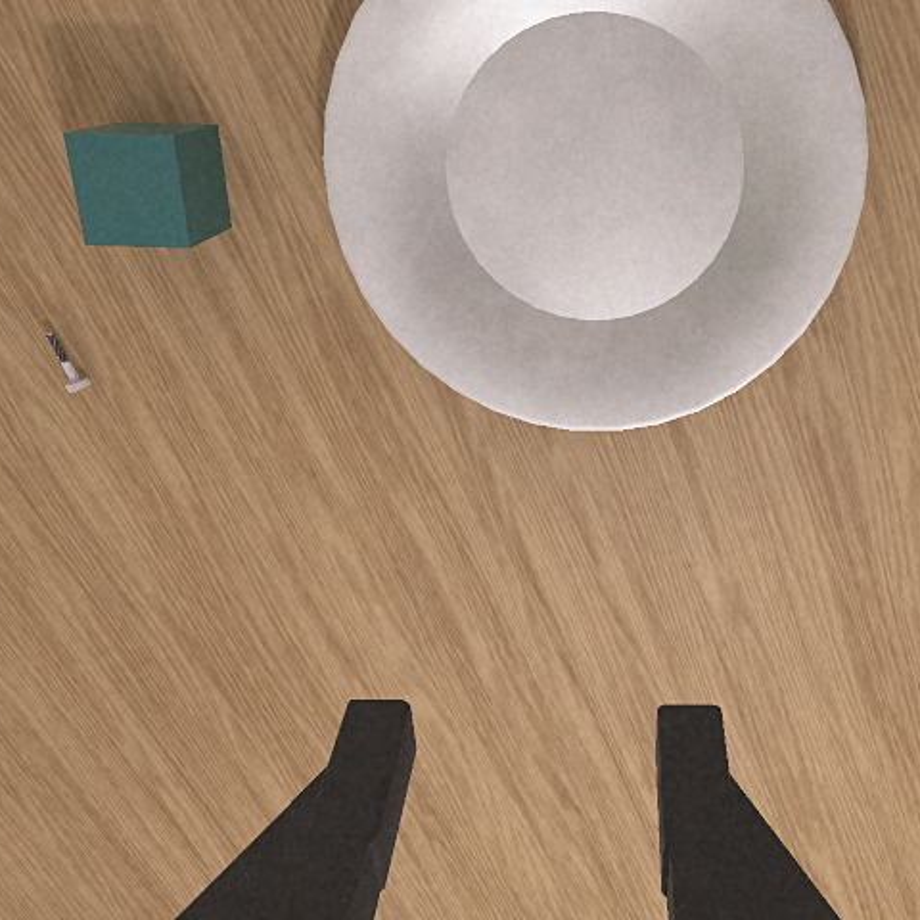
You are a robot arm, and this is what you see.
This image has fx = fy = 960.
With respect to the gripper tips, the lateral displacement of the block at (x=148, y=184) is 15.8 cm left.
Seen from the wrist camera, the bolt at (x=68, y=365) is offset from the fingertips by 22.4 cm left.
The approach depth from the fingertips to the block at (x=148, y=184) is about 25.3 cm.
Along the gripper's pointing direction, the plate at (x=595, y=194) lies ahead of the fingertips by 28.4 cm.
